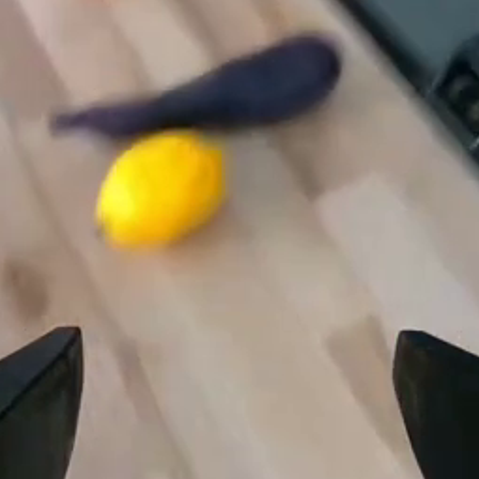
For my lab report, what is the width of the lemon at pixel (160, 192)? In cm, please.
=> roughly 6.0 cm
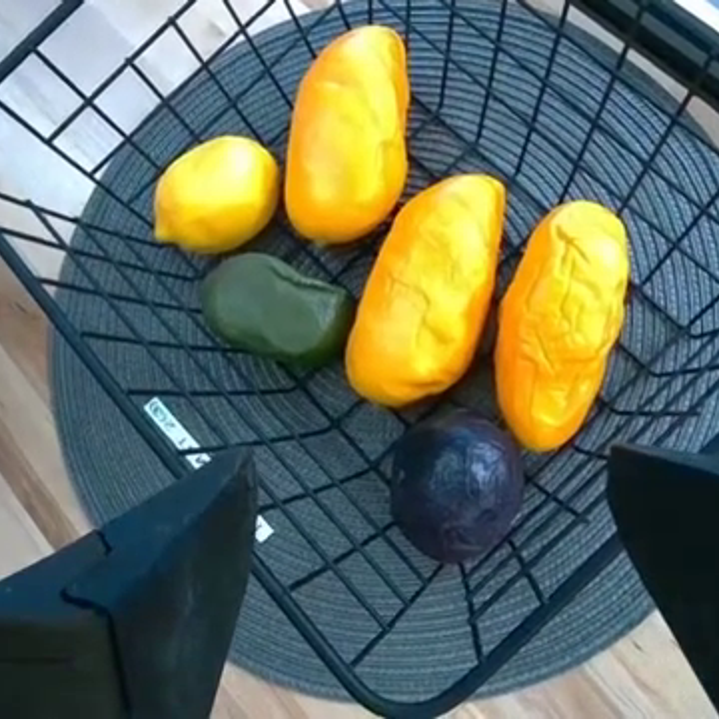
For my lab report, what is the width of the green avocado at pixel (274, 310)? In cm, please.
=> roughly 4.4 cm
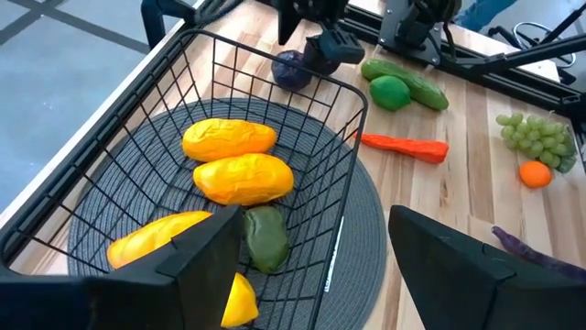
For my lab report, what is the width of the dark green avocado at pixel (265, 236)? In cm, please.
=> roughly 4.3 cm
